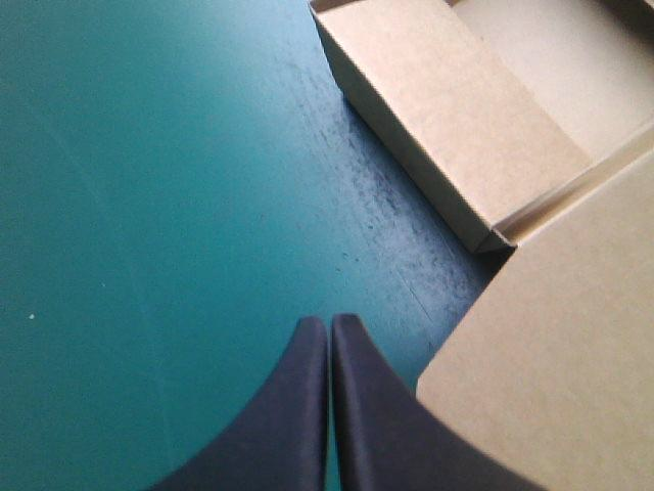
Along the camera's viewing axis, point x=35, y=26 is 52 centimetres out.
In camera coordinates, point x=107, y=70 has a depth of 49 centimetres.
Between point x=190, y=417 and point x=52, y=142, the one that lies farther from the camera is point x=52, y=142.
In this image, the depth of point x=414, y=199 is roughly 39 centimetres.
